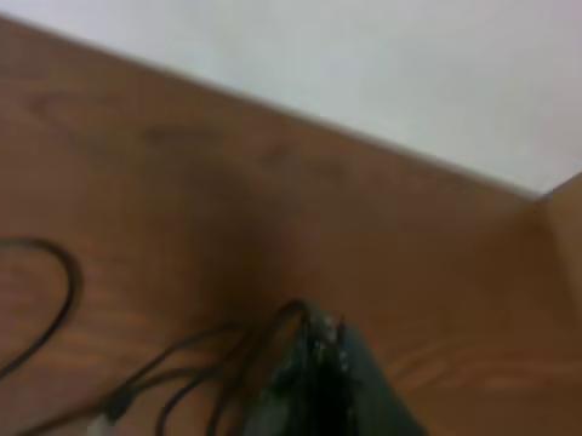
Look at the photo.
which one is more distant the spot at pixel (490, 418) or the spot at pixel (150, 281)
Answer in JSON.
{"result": "spot at pixel (490, 418)"}
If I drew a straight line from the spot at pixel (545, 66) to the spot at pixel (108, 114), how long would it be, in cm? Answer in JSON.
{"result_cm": 52.1}
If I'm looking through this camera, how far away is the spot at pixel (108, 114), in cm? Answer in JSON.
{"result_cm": 43.7}
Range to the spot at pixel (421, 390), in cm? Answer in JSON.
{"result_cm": 43.2}
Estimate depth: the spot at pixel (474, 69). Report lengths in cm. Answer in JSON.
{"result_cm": 47.6}
